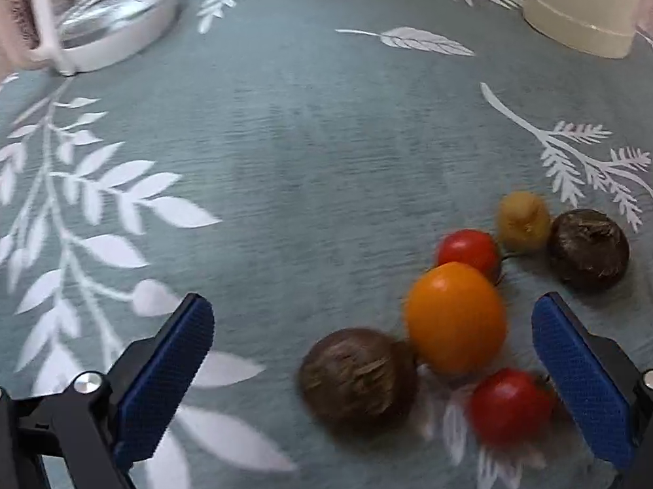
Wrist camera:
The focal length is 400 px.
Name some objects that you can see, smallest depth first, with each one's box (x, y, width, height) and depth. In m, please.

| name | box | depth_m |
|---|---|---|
| red cherry tomato | [468, 369, 89, 79] | 0.112 |
| orange fruit | [404, 262, 103, 113] | 0.127 |
| red cherry tomato | [436, 229, 65, 54] | 0.156 |
| small yellow-green fruit | [497, 192, 55, 62] | 0.168 |

